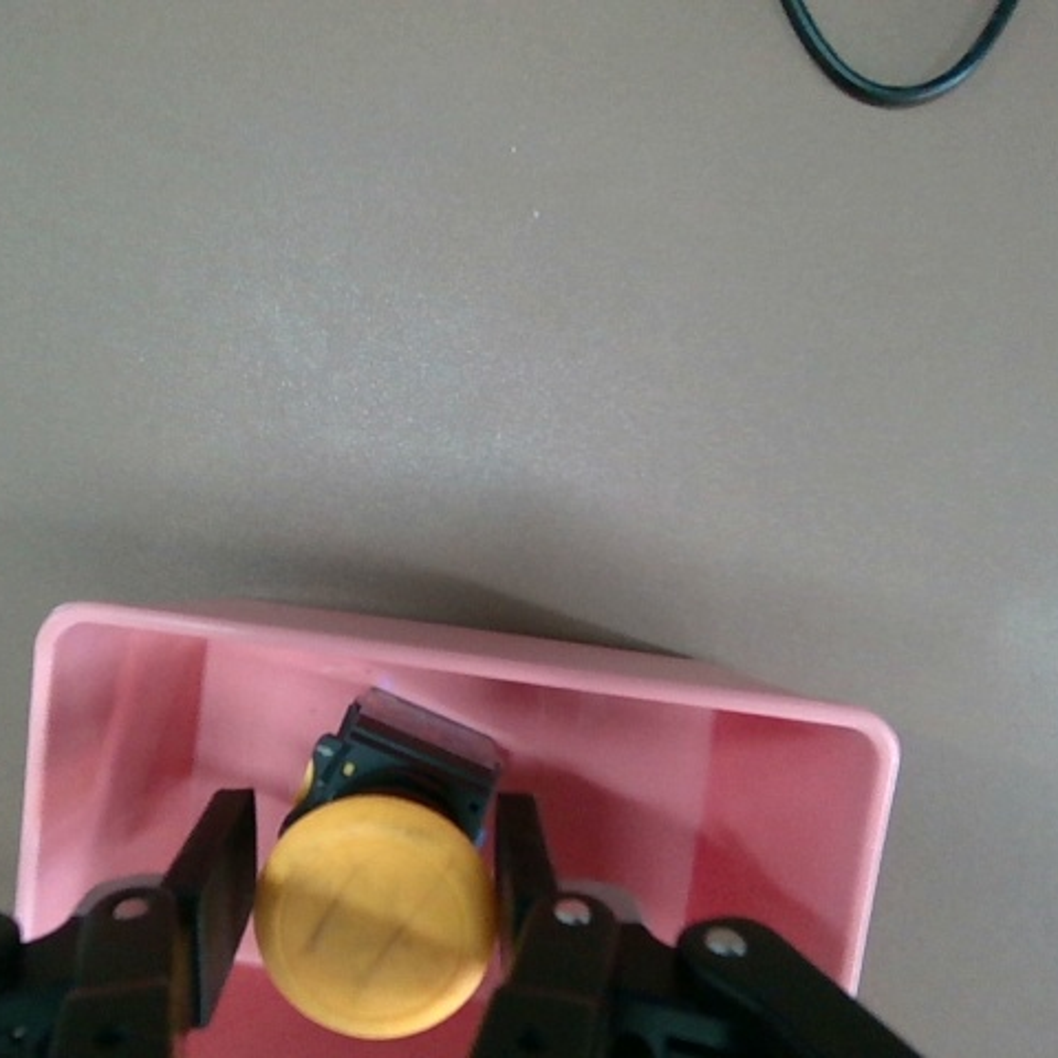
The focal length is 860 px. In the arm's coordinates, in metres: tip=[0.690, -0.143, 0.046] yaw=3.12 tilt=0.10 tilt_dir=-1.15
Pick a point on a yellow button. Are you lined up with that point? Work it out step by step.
Yellow button: at (380, 913)
Going straight down, the gripper lands at: (379, 842)
Gap right in the image: about 0.004 m
Gap up in the image: about 0.002 m
Image right, in the arm's axes = (cos(yaw), sin(yaw)) = (cos(3.12), sin(3.12)) = (-1.000, 0.022)
Image up, in the arm's axes = (-sin(yaw), cos(yaw)) = (-0.022, -1.000)
Move = gap right * image right + gap up * image up = 0.004 * (-1.000, 0.022) + 0.002 * (-0.022, -1.000) = (-0.004, -0.002) m
New position = tip + move = (0.690, -0.143) + (-0.004, -0.002) = (0.686, -0.145) m
Length of the move = sqrt((-0.004)^2 + (-0.002)^2) = 0.004 m
Lined up (within 0.02 m)? 0.004 < 0.02, so yes
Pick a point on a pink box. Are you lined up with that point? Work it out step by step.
Pink box: at (827, 818)
Going straight down, the gripper lands at: (379, 842)
Gap right in the image: about 0.083 m
Gap up in the image: about 0.007 m
Image right, in the arm's axes = (cos(yaw), sin(yaw)) = (cos(3.12), sin(3.12)) = (-1.000, 0.022)
Image up, in the arm's axes = (-sin(yaw), cos(yaw)) = (-0.022, -1.000)
Move = gap right * image right + gap up * image up = 0.083 * (-1.000, 0.022) + 0.007 * (-0.022, -1.000) = (-0.083, -0.005) m
New position = tip + move = (0.690, -0.143) + (-0.083, -0.005) = (0.607, -0.148) m
Length of the move = sqrt((-0.083)^2 + (-0.005)^2) = 0.083 m
Lined up (within 0.02 m)? 0.083 >= 0.02, so no
